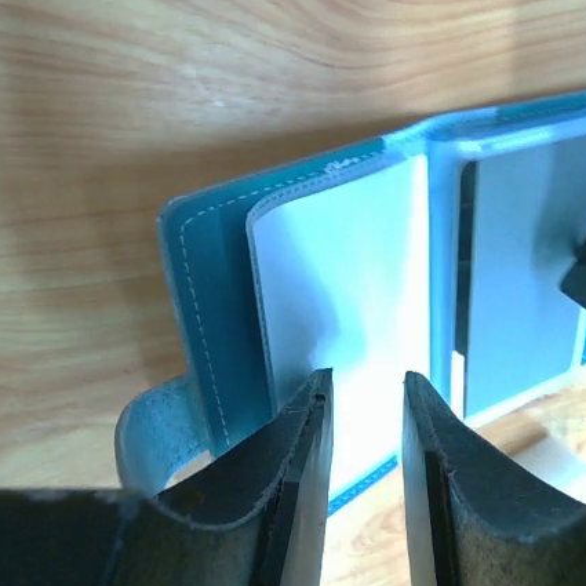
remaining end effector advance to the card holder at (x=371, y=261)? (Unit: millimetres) 23
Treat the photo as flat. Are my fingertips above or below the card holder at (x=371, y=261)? below
